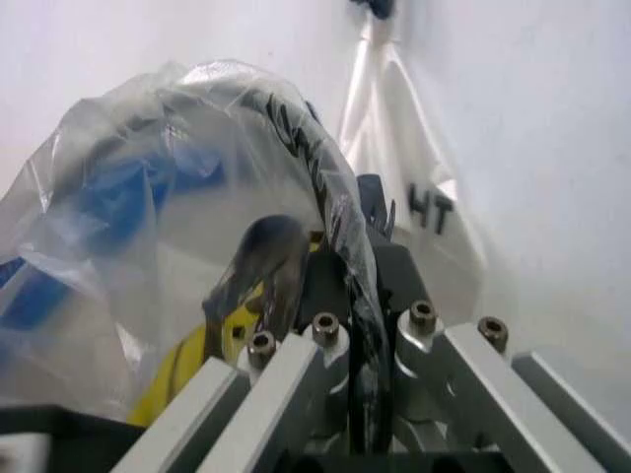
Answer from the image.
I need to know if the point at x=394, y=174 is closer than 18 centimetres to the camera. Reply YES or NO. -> NO.
